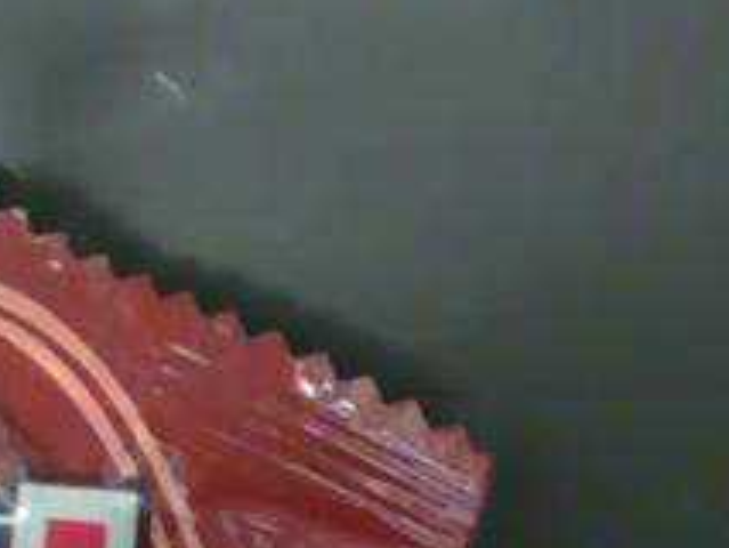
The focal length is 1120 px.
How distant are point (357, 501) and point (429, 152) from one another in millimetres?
28

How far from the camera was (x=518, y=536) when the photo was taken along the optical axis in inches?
3.67

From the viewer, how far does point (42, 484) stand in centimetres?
8.1

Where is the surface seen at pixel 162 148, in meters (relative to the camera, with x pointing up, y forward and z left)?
(0.010, 0.093, 0.017)

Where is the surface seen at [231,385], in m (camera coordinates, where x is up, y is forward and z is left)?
(-0.009, 0.086, 0.010)

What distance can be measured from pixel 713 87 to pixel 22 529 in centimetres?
6.0

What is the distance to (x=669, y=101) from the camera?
0.089 meters

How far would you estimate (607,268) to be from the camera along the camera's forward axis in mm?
90

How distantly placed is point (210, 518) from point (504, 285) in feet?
0.095

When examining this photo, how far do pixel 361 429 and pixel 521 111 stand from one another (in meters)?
0.027

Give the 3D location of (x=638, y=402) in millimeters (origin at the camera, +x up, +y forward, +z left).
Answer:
(-10, 91, -20)

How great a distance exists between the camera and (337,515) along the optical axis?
0.084 meters

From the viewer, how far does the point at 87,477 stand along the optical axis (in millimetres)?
82

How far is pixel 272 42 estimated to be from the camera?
0.091m

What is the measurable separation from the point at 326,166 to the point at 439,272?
0.012 metres

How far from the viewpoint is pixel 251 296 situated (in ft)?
0.305

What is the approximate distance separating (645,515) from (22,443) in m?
0.048

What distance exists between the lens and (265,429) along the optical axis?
0.085m
